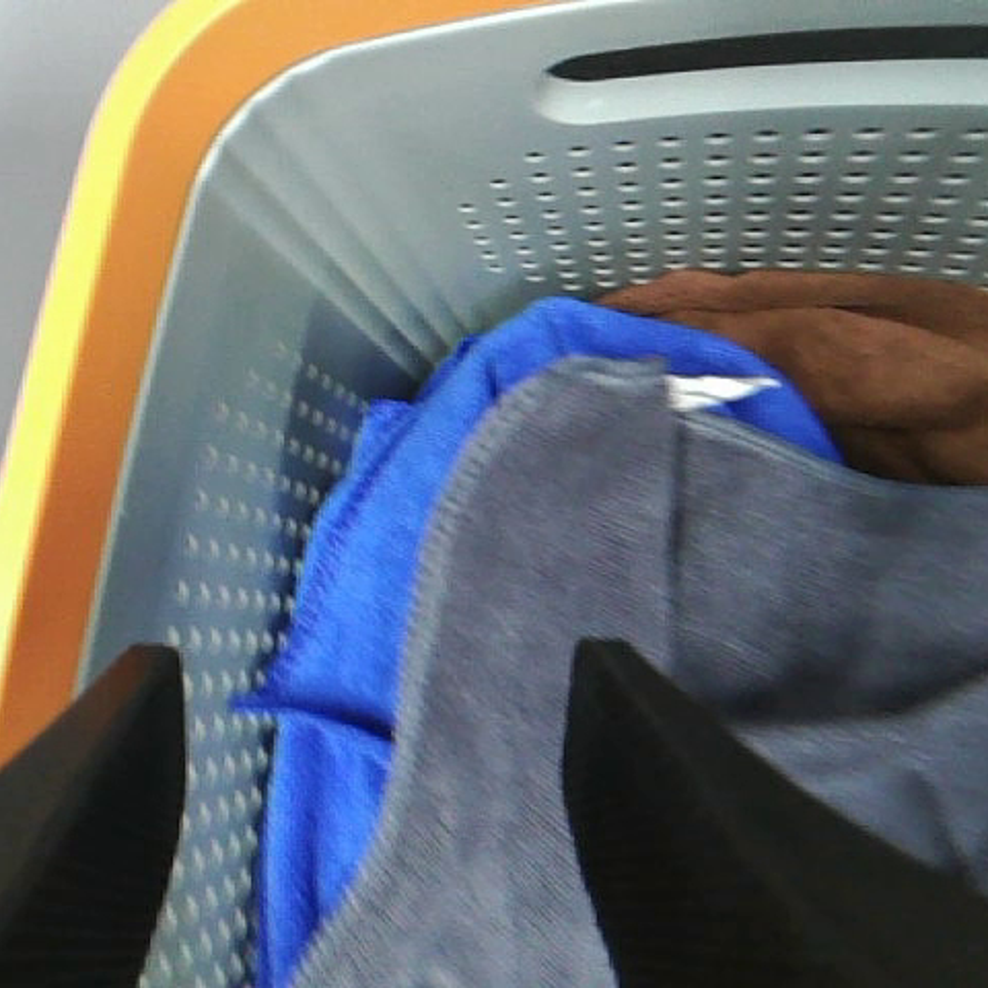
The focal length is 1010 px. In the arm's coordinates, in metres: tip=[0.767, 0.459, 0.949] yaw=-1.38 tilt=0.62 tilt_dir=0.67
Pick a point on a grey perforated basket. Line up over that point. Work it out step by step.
Grey perforated basket: pixel (418, 184)
Where the gripper would land: (508, 679)
Offset right in the image: about -0.019 m
Offset up in the image: about 0.113 m
Image right, in the arm's axes = (cos(yaw), sin(yaw)) = (cos(-1.38), sin(-1.38)) = (0.190, -0.982)
Image up, in the arm's axes = (-sin(yaw), cos(yaw)) = (0.982, 0.190)
Move = offset right * image right + offset up * image up = -0.019 * (0.190, -0.982) + 0.113 * (0.982, 0.190) = (0.107, 0.040) m
Target = tip + move = (0.767, 0.459) + (0.107, 0.040) = (0.874, 0.499) m
Distance to move = sqrt(0.107^2 + 0.040^2) = 0.114 m
Lined up before the move (within 0.02 m)? 0.114 >= 0.02, so no
